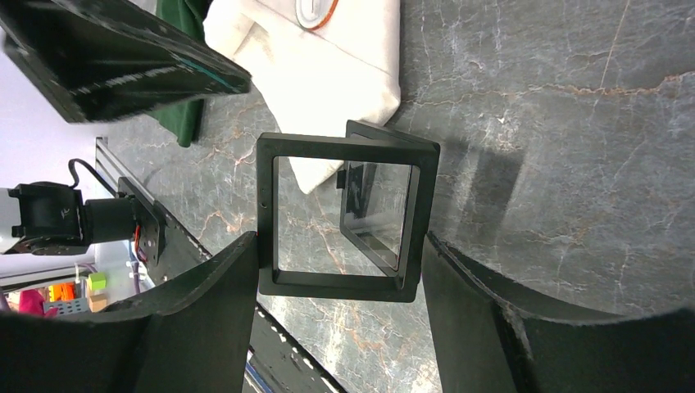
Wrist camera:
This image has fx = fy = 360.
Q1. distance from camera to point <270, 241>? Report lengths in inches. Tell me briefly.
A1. The range from the camera to point <270, 241> is 5.5 inches.

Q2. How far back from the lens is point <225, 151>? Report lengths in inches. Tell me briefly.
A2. Looking through the camera, point <225, 151> is about 13.3 inches away.

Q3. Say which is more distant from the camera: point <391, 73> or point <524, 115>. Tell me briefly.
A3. For point <391, 73> versus point <524, 115>, the deeper object is point <391, 73>.

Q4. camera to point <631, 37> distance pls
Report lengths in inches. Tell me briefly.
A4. The distance between the lens and point <631, 37> is 4.9 inches.

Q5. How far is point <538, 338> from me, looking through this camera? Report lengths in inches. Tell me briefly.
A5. The photo places point <538, 338> at a depth of 2.3 inches.

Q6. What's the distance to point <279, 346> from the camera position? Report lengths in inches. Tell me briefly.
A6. Point <279, 346> sits 11.6 inches from the camera.

